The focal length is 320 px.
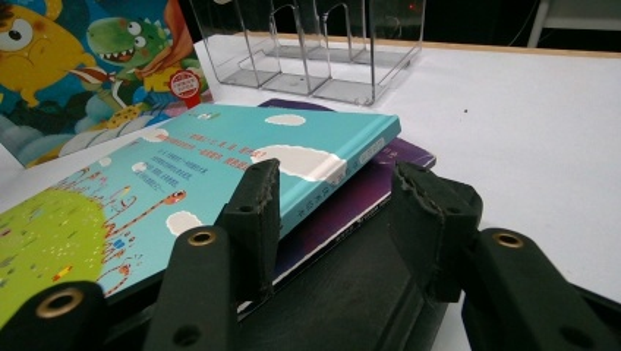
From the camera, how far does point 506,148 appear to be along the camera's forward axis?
9.94 inches

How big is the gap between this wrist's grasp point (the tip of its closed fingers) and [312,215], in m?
0.056

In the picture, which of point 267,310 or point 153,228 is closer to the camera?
point 267,310

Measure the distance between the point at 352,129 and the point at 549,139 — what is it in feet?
0.608

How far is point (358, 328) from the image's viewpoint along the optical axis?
12.7 centimetres

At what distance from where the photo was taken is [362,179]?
0.182m

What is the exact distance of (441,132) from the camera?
0.923 feet

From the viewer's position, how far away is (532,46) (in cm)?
151.9

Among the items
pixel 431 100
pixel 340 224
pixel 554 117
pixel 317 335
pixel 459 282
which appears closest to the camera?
pixel 459 282

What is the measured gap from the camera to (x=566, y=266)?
172mm

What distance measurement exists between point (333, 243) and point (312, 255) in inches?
0.50

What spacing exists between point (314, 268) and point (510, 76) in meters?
0.321

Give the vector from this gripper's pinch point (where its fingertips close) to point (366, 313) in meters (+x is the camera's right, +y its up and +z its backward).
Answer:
(0.015, -0.051, -0.018)

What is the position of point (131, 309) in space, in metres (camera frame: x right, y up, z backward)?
(-0.036, -0.027, -0.064)

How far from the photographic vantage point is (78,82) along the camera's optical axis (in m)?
0.328

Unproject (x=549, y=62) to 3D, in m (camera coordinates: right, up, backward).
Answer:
(0.265, 0.125, -0.348)

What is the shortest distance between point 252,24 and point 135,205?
0.279 m

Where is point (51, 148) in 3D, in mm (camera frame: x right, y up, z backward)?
(-281, 29, -344)

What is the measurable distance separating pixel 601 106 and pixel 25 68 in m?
0.526

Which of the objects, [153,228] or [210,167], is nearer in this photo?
[153,228]

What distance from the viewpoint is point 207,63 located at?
0.526m

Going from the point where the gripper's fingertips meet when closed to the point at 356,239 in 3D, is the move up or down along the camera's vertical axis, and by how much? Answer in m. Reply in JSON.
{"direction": "down", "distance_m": 0.025}

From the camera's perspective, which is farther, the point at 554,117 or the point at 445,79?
the point at 445,79

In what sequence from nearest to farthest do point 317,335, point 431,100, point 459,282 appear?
point 459,282, point 317,335, point 431,100

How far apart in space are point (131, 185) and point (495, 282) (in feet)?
0.739

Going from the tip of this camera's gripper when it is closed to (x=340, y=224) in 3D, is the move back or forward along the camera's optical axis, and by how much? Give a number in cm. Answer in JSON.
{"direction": "forward", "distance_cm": 4.6}

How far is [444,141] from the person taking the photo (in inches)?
10.67
